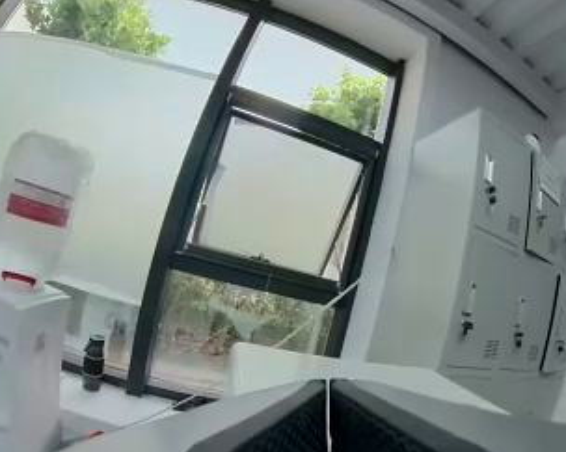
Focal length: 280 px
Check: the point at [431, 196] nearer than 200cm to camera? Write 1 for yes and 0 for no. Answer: 1
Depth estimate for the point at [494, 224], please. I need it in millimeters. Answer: 781mm
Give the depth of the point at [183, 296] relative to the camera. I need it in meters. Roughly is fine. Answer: 1.34m
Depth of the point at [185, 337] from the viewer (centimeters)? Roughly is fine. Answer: 134cm
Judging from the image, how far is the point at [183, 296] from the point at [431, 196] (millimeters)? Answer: 1206mm
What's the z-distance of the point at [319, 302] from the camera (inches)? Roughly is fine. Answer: 55in
